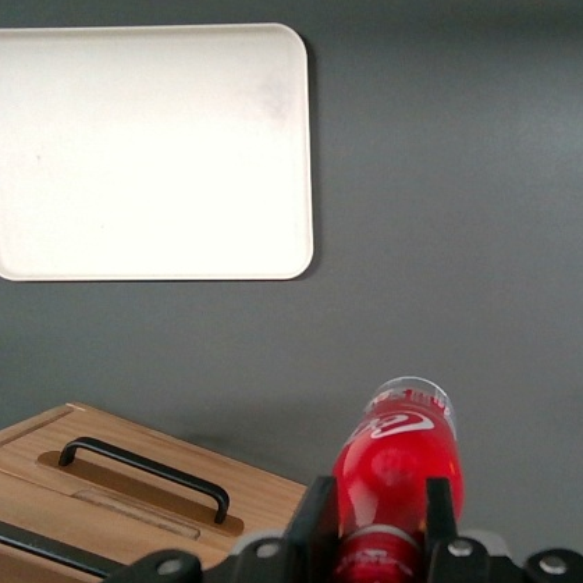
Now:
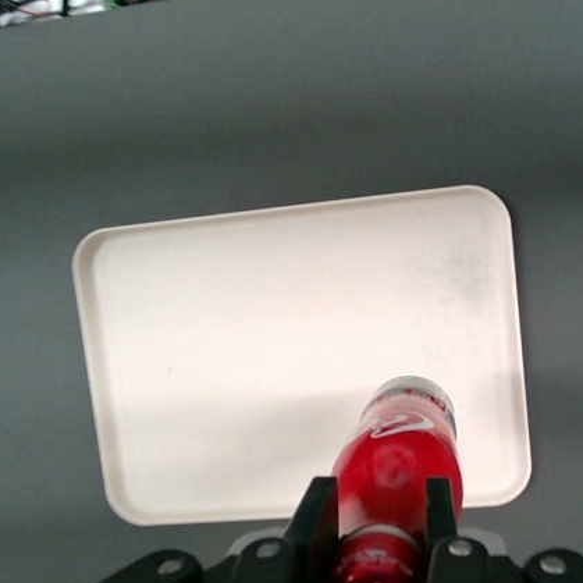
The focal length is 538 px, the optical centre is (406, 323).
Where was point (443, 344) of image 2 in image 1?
[253, 151]
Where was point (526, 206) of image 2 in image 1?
[323, 46]
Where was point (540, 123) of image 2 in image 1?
out of view
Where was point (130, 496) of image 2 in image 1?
[3, 258]
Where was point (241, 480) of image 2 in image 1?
[93, 251]
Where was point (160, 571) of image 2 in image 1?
on the gripper
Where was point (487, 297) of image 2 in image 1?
[289, 116]
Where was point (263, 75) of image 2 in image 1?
out of view
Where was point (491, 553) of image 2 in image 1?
on the gripper
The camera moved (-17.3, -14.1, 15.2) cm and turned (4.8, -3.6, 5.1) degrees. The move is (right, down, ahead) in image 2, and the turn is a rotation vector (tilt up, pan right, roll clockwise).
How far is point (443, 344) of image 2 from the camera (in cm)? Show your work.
In image 1: (253, 151)
Lens distortion: small
Without the rotation = (253, 151) rotated by (-4.8, 3.6, -5.1) degrees = (280, 214)
Parallax in x = 280 − 443 = -163 px
Pixels from centre = 280 − 406 = -126 px
Depth = (focal length × move right − pixels from centre × move ahead) / parallax = (538 × (-17.3) − (-126) × 15.2) / (-163) = (-9307.4 − (-1915.2)) / (-163) = -7392.2 / (-163) = 45.4 cm
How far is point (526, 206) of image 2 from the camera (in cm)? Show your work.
In image 1: (323, 46)
Lens distortion: small
Without the rotation = (323, 46) rotated by (-4.8, 3.6, -5.1) degrees = (339, 109)
Parallax in x = 339 − 526 = -187 px
Pixels from centre = 339 − 406 = -67 px
Depth = (focal length × move right − pixels from centre × move ahead) / parallax = (538 × (-17.3) − (-67) × 15.2) / (-187) = (-9307.4 − (-1018.4)) / (-187) = -8289 / (-187) = 44.3 cm
